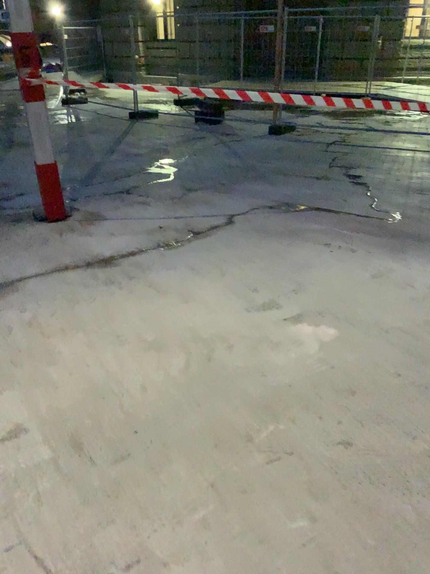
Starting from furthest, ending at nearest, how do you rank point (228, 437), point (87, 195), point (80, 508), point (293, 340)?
point (87, 195) → point (293, 340) → point (228, 437) → point (80, 508)

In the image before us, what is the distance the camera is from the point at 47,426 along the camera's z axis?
2.01 metres

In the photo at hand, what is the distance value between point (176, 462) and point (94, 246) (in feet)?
7.70

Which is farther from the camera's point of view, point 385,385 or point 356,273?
point 356,273

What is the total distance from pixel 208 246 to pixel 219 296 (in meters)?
0.86

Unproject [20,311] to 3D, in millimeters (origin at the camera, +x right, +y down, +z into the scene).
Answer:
(-1171, 187, 2873)

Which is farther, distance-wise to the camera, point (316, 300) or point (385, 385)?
point (316, 300)

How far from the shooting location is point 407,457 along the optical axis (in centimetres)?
185

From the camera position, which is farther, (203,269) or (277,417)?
(203,269)

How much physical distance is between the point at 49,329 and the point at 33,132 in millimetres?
2093

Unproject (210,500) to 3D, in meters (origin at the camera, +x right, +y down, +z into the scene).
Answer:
(-0.01, 0.77, 1.68)

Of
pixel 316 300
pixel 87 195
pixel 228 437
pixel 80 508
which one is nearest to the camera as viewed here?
pixel 80 508

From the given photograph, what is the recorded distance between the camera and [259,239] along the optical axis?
157 inches

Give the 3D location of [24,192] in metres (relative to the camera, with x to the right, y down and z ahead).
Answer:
(-1.92, -0.89, 4.82)

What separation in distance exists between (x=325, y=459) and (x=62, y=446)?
1.04 metres

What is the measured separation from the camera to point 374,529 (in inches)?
61.7

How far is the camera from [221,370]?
238 centimetres

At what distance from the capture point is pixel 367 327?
2.71 metres

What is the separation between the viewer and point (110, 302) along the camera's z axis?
2.99 metres

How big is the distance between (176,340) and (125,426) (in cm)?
70

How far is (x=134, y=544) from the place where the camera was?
1.52 meters

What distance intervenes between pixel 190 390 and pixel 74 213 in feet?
9.41

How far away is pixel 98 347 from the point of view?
8.34 feet
